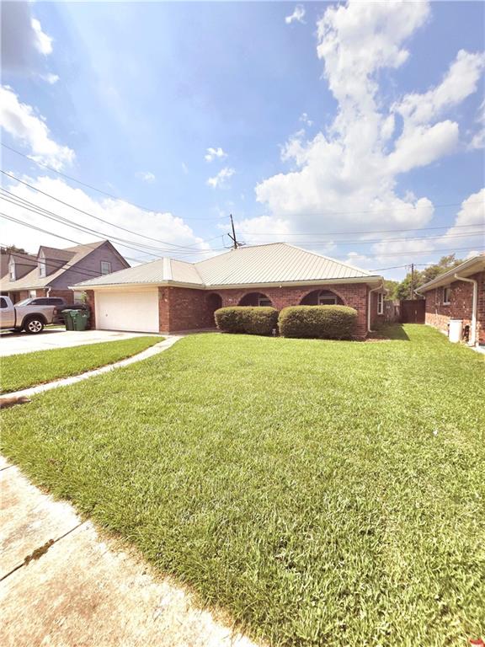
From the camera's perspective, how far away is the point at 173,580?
62.1 inches

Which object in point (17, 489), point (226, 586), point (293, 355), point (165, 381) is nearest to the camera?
point (226, 586)

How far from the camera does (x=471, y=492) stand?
231cm

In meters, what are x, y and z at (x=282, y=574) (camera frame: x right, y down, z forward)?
(0.23, 1.47, 1.57)

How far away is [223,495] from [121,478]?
982 millimetres

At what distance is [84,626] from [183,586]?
1.61ft

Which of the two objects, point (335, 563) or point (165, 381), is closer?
point (335, 563)

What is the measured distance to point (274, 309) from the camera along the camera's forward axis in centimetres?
1320

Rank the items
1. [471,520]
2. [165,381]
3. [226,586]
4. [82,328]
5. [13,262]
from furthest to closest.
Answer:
[13,262] > [82,328] > [165,381] > [471,520] > [226,586]

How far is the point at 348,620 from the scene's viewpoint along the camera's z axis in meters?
1.35

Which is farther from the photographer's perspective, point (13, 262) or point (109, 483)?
point (13, 262)

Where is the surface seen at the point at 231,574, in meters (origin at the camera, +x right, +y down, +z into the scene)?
(-0.06, 1.47, 1.57)

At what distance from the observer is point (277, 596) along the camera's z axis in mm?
1462

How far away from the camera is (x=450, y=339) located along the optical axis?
10.6 meters

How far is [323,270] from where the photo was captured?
527 inches

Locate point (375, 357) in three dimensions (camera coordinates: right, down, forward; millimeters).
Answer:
(3822, 977, 7672)

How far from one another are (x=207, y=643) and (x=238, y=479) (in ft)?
3.79

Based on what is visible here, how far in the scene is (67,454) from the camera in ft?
9.32

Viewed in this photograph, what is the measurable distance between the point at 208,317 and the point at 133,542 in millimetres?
14927

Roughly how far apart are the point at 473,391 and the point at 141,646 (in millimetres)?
5888

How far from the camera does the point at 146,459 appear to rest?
8.98 ft

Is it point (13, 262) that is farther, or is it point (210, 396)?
point (13, 262)

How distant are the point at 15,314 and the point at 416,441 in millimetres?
16377
